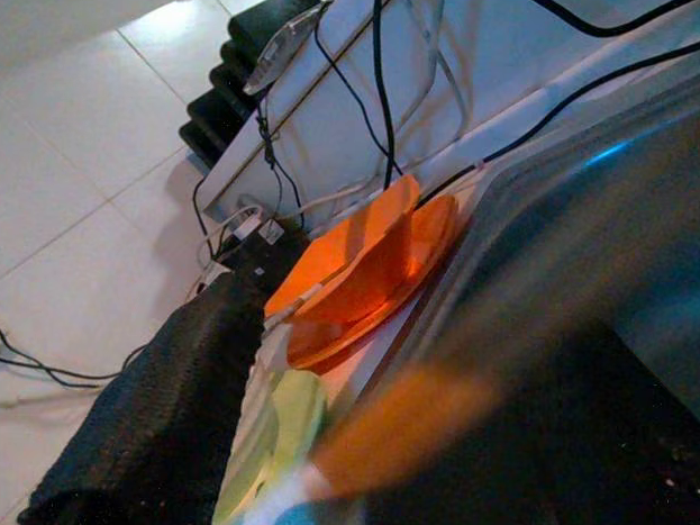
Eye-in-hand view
the point at (x=302, y=379) or the point at (x=232, y=270) nearer camera = point at (x=302, y=379)
the point at (x=232, y=496) to the point at (x=210, y=450) dist (inches) = 9.9
the point at (x=232, y=496) vs the point at (x=157, y=91) farther = point at (x=157, y=91)
estimated depth of the point at (x=446, y=295) (inches) = 13.2
distance camera to the point at (x=632, y=440) (inches) = 2.7
